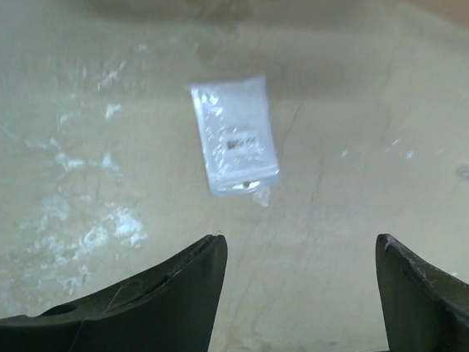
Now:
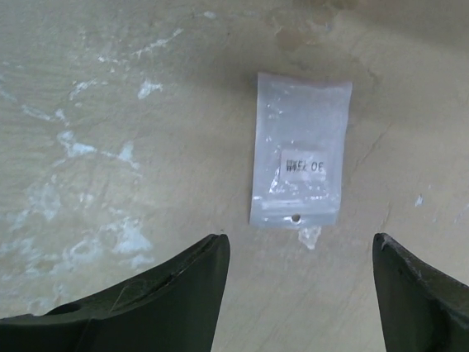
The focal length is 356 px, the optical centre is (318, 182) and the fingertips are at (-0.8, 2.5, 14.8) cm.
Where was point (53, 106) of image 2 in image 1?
[46, 137]
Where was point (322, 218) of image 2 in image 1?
[267, 181]
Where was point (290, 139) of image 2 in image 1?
[225, 125]
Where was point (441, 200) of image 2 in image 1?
[363, 149]
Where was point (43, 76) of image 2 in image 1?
[35, 117]
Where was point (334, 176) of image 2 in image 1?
[267, 147]
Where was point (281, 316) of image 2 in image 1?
[256, 263]
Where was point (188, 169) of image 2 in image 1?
[155, 163]
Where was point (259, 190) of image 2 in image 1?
[211, 168]
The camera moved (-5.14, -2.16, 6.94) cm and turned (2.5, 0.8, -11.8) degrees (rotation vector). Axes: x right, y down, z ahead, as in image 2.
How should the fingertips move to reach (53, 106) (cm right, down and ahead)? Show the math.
Same point in image 1: (46, 137)
Lens distortion: small
With the camera's turn undone = (46, 137) rotated by (-2.5, -0.8, 11.8) degrees = (54, 97)
Disparity in y = 97 - 106 = -9 px, too small to triangulate
Depth: about 18.0 cm
Right of the camera: about -13.6 cm
Down from the camera: about -3.9 cm
Offset = (right, down, depth) - fingertips = (-13.6, -3.9, 18.0) - (-0.8, 2.5, 14.8) = (-12.8, -6.4, 3.2) cm
Would closing now pinch that exact spot? no
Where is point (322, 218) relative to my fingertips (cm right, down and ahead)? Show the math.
Same point in image 1: (267, 181)
Lens distortion: small
With the camera's turn undone = (267, 181) rotated by (-2.5, -0.8, 11.8) degrees = (262, 185)
Disparity in x = 262 - 322 = -60 px
Pixels from centre = 262 - 318 = -56 px
Depth = (focal length * move right - pixels from centre * move ahead) / disparity = (356 * (-5.14) - (-56) * 6.94) / (-60) = (-1829.84 - (-388.64)) / (-60) = -1441.2 / (-60) = 24.0 cm
Right of the camera = (x - centre x) * depth / focal length = (322 - 318) * 24.0 / 356 = 0.3 cm
Down from the camera = (y - centre y) * depth / focal length = (218 - 182) * 24.0 / 356 = 2.4 cm
Offset = (right, down, depth) - fingertips = (0.3, 2.4, 24.0) - (-0.8, 2.5, 14.8) = (1.1, -0.1, 9.2) cm
Would closing now pinch that exact spot? no
